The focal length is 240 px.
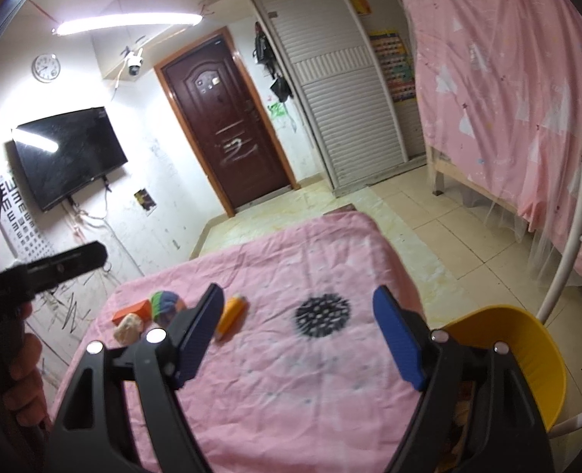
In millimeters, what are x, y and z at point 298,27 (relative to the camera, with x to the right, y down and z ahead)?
(47, -1642, 1327)

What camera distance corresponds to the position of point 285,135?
235.2 centimetres

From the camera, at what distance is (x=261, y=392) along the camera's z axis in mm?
161

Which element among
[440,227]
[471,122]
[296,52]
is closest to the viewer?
[471,122]

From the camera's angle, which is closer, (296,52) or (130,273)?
(130,273)

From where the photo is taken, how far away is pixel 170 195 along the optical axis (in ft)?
7.078

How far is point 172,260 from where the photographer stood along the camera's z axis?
1852 mm

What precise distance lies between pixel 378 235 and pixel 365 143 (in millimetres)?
1857

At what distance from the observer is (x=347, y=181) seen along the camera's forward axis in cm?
204.0

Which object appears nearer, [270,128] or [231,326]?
[231,326]

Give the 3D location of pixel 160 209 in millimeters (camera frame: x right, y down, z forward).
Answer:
(-1192, -239, 1912)

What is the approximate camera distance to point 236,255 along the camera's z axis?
340 mm

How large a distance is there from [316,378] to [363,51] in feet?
7.048

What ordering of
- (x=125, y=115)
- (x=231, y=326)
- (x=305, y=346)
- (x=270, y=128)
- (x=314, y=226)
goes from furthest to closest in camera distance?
1. (x=270, y=128)
2. (x=125, y=115)
3. (x=314, y=226)
4. (x=231, y=326)
5. (x=305, y=346)

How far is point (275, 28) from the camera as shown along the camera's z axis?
132.1cm

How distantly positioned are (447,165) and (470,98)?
0.526m

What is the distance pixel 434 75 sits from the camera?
95.7 centimetres

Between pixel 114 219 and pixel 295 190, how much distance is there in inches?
73.99

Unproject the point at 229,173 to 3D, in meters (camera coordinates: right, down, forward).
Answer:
(-0.703, -0.713, 2.579)

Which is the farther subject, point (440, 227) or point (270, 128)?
point (270, 128)

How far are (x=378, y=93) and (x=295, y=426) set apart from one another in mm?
2134

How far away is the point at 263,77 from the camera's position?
6.568 feet

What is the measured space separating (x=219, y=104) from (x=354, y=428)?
275.2cm
